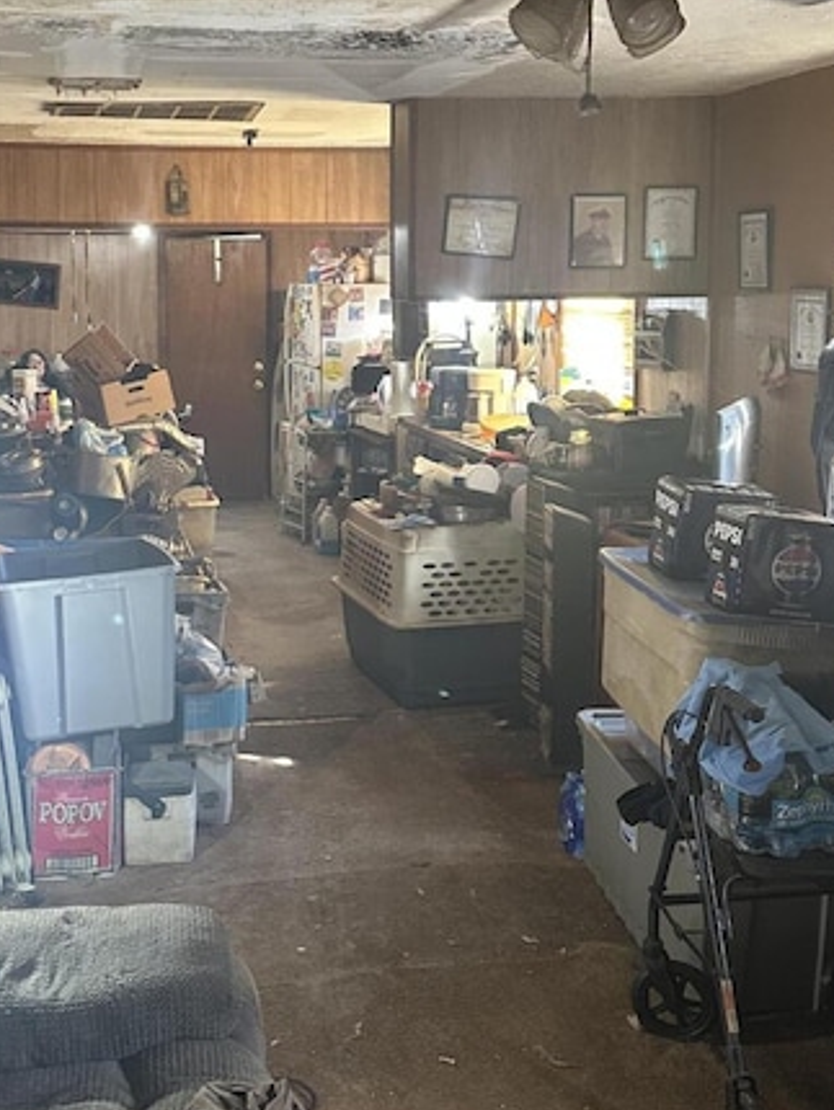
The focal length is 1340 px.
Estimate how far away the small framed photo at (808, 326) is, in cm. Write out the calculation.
Opposite edges: (809, 289), (807, 372)
True size ≈ 28.2 cm
Apparent size = √((809 − 807)² + (372 − 289)²) = 83 px
Distance from the camera = focal length × true size ÷ apparent size = 1340 × 28.2 ÷ 83 = 455.3 cm
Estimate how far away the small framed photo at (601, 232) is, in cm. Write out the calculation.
Opposite edges: (596, 193), (596, 271)
True size ≈ 30.1 cm
Apparent size = 271 − 193 = 78 px
Distance from the camera = focal length × true size ÷ apparent size = 1340 × 30.1 ÷ 78 = 517.1 cm
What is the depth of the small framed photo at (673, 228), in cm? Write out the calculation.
Opposite edges: (667, 187), (665, 268)
True size ≈ 31.5 cm
Apparent size = √((667 − 665)² + (268 − 187)²) = 81 px
Distance from the camera = focal length × true size ÷ apparent size = 1340 × 31.5 ÷ 81 = 521.1 cm
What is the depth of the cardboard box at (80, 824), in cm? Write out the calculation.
Opposite edges: (74, 769), (74, 878)
True size ≈ 32.7 cm
Apparent size = 878 − 769 = 109 px
Distance from the camera = focal length × true size ÷ apparent size = 1340 × 32.7 ÷ 109 = 402.0 cm
